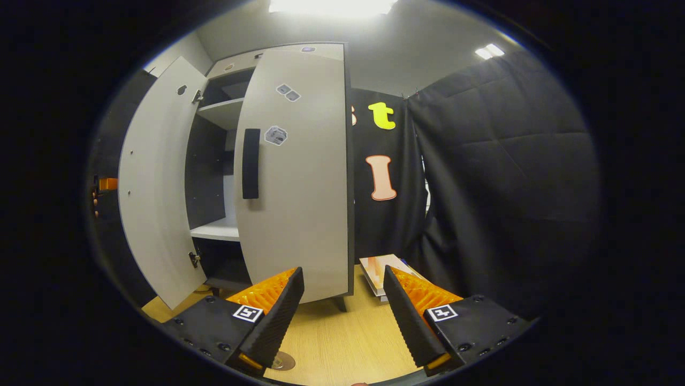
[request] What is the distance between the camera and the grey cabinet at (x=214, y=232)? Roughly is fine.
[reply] 16 inches
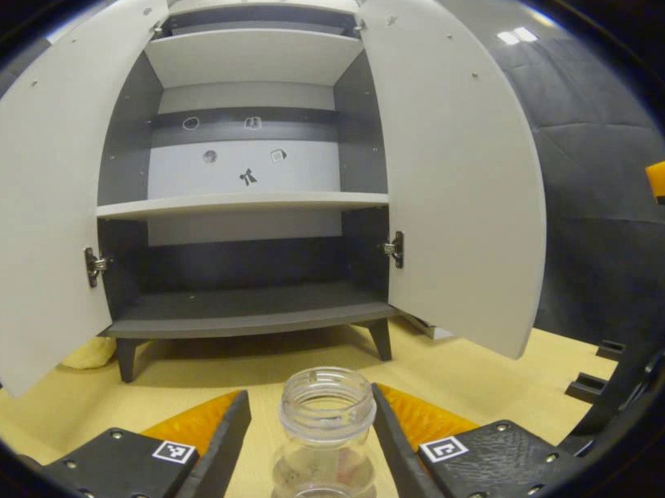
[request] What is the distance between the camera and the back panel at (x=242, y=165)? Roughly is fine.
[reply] 24 inches
